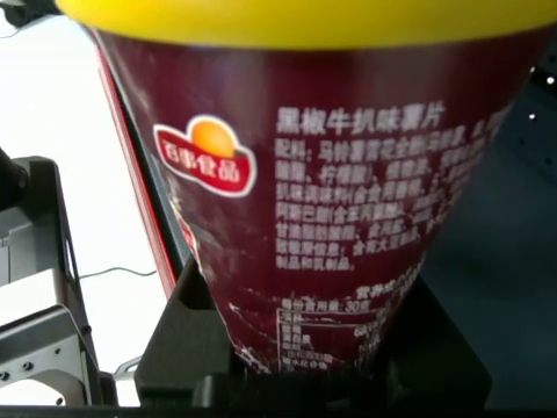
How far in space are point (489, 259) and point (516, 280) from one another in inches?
0.80

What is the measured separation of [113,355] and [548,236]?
1208 millimetres

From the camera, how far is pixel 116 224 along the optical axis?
1412 mm

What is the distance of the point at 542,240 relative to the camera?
0.893 ft

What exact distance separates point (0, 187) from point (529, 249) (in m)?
0.56

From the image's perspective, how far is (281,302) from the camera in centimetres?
6.4

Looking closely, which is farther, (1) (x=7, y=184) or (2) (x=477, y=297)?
(1) (x=7, y=184)

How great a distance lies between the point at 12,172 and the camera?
478 mm

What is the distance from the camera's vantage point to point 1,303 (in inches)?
16.31

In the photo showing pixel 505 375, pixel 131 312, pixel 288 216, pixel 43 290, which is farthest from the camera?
pixel 131 312

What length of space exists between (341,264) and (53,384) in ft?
1.44

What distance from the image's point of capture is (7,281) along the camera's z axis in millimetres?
431

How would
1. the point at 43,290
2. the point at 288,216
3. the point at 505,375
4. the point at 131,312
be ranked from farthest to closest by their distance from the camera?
the point at 131,312
the point at 43,290
the point at 505,375
the point at 288,216

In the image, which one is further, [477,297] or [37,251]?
[37,251]

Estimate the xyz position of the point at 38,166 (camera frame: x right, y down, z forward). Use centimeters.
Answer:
(-34.6, -6.1, 52.9)

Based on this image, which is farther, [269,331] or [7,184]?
[7,184]

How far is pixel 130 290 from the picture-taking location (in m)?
1.25

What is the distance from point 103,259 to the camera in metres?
1.34

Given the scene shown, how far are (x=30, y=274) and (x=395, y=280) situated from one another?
0.49m

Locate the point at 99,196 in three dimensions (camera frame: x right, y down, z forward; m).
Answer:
(-0.727, -0.049, 1.504)

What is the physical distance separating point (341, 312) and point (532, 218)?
0.901 ft

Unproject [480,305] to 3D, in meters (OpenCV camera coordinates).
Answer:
(0.131, 0.063, 0.253)

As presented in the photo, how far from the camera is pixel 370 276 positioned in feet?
0.20
